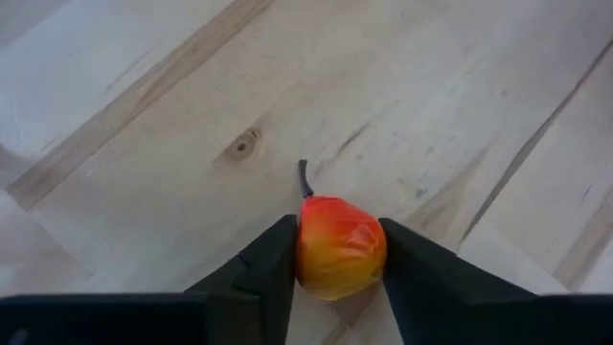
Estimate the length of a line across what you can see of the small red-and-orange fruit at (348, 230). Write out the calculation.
True span ≈ 2.5 cm
Endpoints: (299, 229), (384, 231)
Apparent span = sqrt((384 - 299)^2 + (231 - 229)^2) = 85 px
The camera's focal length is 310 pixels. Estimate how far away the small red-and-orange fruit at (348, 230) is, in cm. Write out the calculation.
Distance from the camera = focal length * true span / apparent span = 310 * 2.5 / 85 = 9.1 cm
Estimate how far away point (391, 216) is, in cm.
11.2
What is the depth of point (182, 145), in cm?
11.1
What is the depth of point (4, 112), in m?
0.11
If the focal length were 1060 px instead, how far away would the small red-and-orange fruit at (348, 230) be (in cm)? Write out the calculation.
Distance from the camera = focal length * true span / apparent span = 1060 * 2.5 / 85 = 31.2 cm
